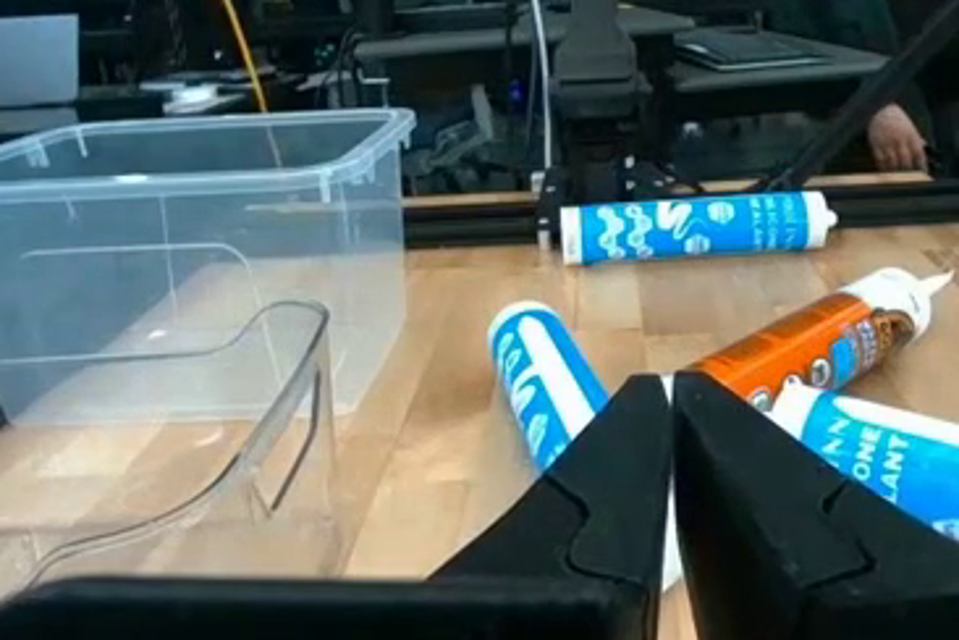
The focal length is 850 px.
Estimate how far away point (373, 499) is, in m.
0.424
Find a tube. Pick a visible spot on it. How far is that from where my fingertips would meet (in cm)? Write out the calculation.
Where the fingertips would meet: pixel (673, 412), depth ≈ 11.0 cm
Tube: pixel (834, 342), depth ≈ 47.3 cm
Ahead = object depth - fingertip depth = 47.3 - 11.0 = 36.3 cm
Right of the fingertips ≈ 12.3 cm
Down from the fingertips ≈ 2.4 cm
Total distance = √(ahead² + right² + down²) = √(36.3² + 12.3² + 2.4²) = 38.4 cm
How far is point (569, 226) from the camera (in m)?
0.728
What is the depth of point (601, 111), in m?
0.722
